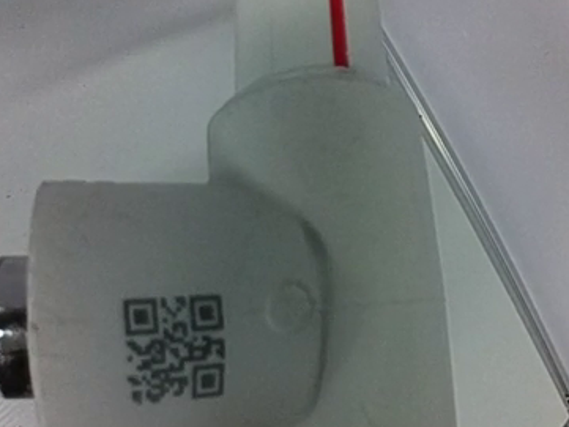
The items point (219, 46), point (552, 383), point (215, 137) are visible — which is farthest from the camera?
point (552, 383)

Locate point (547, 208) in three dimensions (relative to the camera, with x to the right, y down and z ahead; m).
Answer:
(0.301, -0.006, 0.573)

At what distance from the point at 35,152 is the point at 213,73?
186 mm

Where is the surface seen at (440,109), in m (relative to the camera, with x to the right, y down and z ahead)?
(0.187, -0.127, 0.632)

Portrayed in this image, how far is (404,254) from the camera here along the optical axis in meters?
0.07

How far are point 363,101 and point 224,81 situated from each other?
46.6cm

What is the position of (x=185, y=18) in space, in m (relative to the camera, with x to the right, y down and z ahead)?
(-0.102, -0.193, 0.514)

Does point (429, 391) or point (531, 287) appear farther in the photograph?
point (531, 287)

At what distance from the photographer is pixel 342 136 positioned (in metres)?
0.07

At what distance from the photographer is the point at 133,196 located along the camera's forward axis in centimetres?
6.1

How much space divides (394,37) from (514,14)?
0.17m

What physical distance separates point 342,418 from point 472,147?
0.61 meters

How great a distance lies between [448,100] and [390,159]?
0.58m

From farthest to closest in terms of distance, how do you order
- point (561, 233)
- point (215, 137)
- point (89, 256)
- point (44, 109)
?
point (561, 233)
point (44, 109)
point (215, 137)
point (89, 256)

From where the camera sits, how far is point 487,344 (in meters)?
0.59

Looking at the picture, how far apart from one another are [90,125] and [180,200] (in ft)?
1.41

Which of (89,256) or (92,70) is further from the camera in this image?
(92,70)

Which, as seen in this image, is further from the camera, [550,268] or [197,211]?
[550,268]

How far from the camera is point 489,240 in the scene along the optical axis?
631mm

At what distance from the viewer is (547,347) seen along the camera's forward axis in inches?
25.22

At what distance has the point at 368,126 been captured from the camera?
71mm

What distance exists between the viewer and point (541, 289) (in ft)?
2.08

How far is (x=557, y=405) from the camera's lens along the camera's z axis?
621 millimetres
